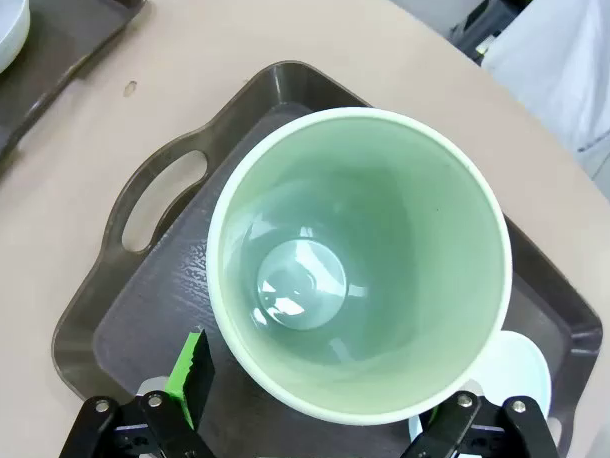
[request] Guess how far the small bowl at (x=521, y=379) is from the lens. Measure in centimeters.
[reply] 20.8cm
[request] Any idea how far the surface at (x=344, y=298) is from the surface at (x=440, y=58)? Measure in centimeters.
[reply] 25.5cm
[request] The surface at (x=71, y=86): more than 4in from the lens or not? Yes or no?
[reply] yes
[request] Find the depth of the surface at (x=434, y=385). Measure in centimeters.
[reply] 8.6cm
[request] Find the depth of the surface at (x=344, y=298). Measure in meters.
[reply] 0.210m
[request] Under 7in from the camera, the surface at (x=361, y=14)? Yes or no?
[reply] no
